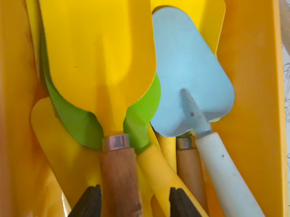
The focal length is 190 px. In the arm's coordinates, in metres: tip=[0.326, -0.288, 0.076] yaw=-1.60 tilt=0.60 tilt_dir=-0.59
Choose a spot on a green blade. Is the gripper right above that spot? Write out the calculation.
Green blade: at (79, 118)
Spot straight below the gripper: (131, 190)
Error right in the picture ≈ -0.025 m
Error up in the picture ≈ 0.034 m
Picture right, in the arm's axes = (cos(yaw), sin(yaw)) = (cos(-1.60), sin(-1.60)) = (-0.029, -1.000)
Picture up, in the arm's axes = (-sin(yaw), cos(yaw)) = (1.000, -0.029)
Move = error right * picture right + error up * picture up = -0.025 * (-0.029, -1.000) + 0.034 * (1.000, -0.029) = (0.035, 0.024) m
Goal = tip + move = (0.326, -0.288) + (0.035, 0.024) = (0.361, -0.264) m
Length of the move = sqrt(0.035^2 + 0.024^2) = 0.042 m
Lined up (within 0.02 m)? 0.042 >= 0.02, so no
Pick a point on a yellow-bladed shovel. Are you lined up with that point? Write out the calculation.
Yellow-bladed shovel: at (97, 42)
Spot straight below the gripper: (131, 190)
Error right in the picture ≈ -0.014 m
Error up in the picture ≈ 0.081 m
Picture right, in the arm's axes = (cos(yaw), sin(yaw)) = (cos(-1.60), sin(-1.60)) = (-0.029, -1.000)
Picture up, in the arm's axes = (-sin(yaw), cos(yaw)) = (1.000, -0.029)
Move = error right * picture right + error up * picture up = -0.014 * (-0.029, -1.000) + 0.081 * (1.000, -0.029) = (0.081, 0.012) m
Goal = tip + move = (0.326, -0.288) + (0.081, 0.012) = (0.407, -0.276) m
Length of the move = sqrt(0.081^2 + 0.012^2) = 0.082 m
Lined up (within 0.02 m)? 0.082 >= 0.02, so no
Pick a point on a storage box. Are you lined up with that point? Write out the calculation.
Storage box: at (6, 71)
Spot straight below the gripper: (131, 190)
Error right in the picture ≈ -0.057 m
Error up in the picture ≈ 0.057 m
Picture right, in the arm's axes = (cos(yaw), sin(yaw)) = (cos(-1.60), sin(-1.60)) = (-0.029, -1.000)
Picture up, in the arm's axes = (-sin(yaw), cos(yaw)) = (1.000, -0.029)
Move = error right * picture right + error up * picture up = -0.057 * (-0.029, -1.000) + 0.057 * (1.000, -0.029) = (0.059, 0.055) m
Goal = tip + move = (0.326, -0.288) + (0.059, 0.055) = (0.385, -0.233) m
Length of the move = sqrt(0.059^2 + 0.055^2) = 0.081 m
Lined up (within 0.02 m)? 0.081 >= 0.02, so no
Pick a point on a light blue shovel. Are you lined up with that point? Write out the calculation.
Light blue shovel: at (191, 71)
Spot straight below the gripper: (131, 190)
Error right in the picture ≈ 0.057 m
Error up in the picture ≈ 0.065 m
Picture right, in the arm's axes = (cos(yaw), sin(yaw)) = (cos(-1.60), sin(-1.60)) = (-0.029, -1.000)
Picture up, in the arm's axes = (-sin(yaw), cos(yaw)) = (1.000, -0.029)
Move = error right * picture right + error up * picture up = 0.057 * (-0.029, -1.000) + 0.065 * (1.000, -0.029) = (0.063, -0.059) m
Goal = tip + move = (0.326, -0.288) + (0.063, -0.059) = (0.389, -0.347) m
Length of the move = sqrt(0.063^2 + (-0.059)^2) = 0.086 m
Lined up (within 0.02 m)? 0.086 >= 0.02, so no
